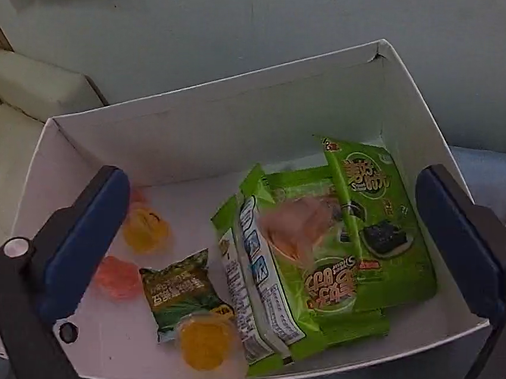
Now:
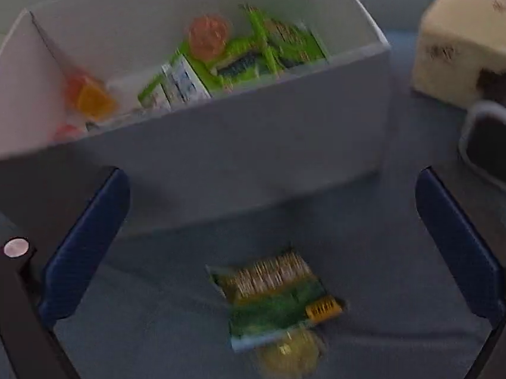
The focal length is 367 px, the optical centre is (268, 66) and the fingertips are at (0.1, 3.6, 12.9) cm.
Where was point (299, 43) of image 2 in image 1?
[383, 186]
